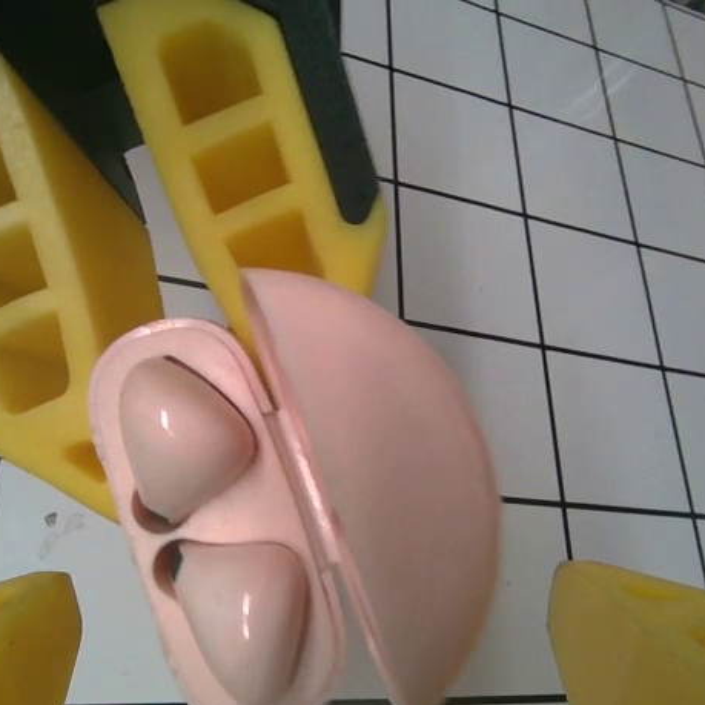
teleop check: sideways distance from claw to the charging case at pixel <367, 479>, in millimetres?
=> 4 right
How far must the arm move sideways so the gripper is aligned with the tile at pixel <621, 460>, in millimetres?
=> 198 right
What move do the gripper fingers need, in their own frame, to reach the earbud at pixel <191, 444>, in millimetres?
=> 13 left, then 39 up, then 17 back
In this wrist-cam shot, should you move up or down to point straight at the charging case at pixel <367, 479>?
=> up
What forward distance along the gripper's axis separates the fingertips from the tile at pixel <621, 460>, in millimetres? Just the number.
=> 244
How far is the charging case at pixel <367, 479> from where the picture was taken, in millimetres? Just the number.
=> 53
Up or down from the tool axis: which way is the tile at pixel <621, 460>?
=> down
